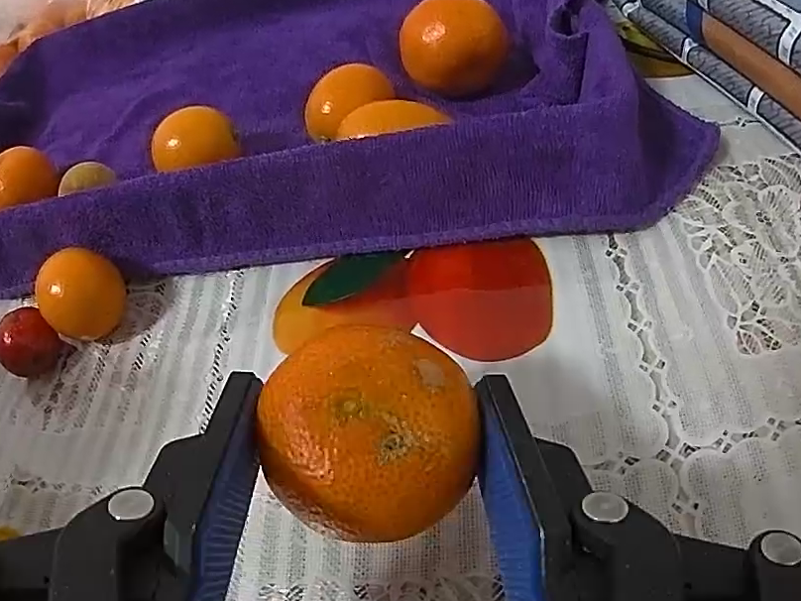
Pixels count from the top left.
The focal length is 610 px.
What horizontal direction, left or right, takes the orange at 369,435 to the purple towel at 567,145 in this picture? Format: JSON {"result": "right"}
Answer farther or closer: relative to the camera, which way must the purple towel at 567,145 move to reach the orange at 369,435? Format: JSON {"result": "closer"}
Taking the purple towel at 567,145 as the starting point, is the orange at 369,435 up or down in the frame? Format: JSON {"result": "down"}
Hey, can you tell me if the orange at 369,435 is narrower than 7 centimeters? Format: JSON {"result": true}
